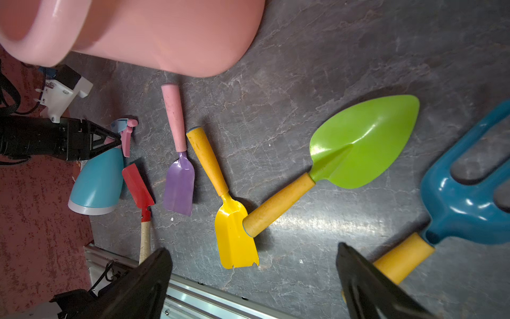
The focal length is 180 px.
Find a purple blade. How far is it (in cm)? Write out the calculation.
Location: (178, 198)
Opposite edges: (176, 212), (182, 152)
Size in the image = √((182 − 176)² + (212 − 152)²) = 60 px
Physical size ≈ 10.1 cm
Distance from the camera = focal length × physical size / size in the image = 180 × 10.1 / 60 = 30.3 cm
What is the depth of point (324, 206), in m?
0.214
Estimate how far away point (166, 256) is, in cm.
9.3
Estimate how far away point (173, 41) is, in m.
0.153
